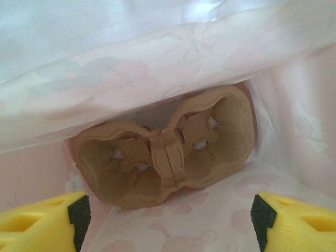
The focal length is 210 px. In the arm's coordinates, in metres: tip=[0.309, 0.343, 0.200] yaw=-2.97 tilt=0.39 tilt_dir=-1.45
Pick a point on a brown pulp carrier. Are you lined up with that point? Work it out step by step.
Brown pulp carrier: pixel (162, 157)
Where the gripper would land: (168, 151)
Error right in the picture ≈ -0.005 m
Error up in the picture ≈ -0.008 m
Picture right, in the arm's axes = (cos(yaw), sin(yaw)) = (cos(-2.97), sin(-2.97)) = (-0.985, -0.171)
Picture up, in the arm's axes = (-sin(yaw), cos(yaw)) = (0.171, -0.985)
Move = error right × picture right + error up × picture up = -0.005 × (-0.985, -0.171) + (-0.008) × (0.171, -0.985) = (0.004, 0.009) m
Target = tip + move = (0.309, 0.343) + (0.004, 0.009) = (0.313, 0.352) m
Distance to move = √(0.004² + 0.009²) = 0.010 m
Lined up (within 0.02 m)? 0.010 < 0.02, so yes
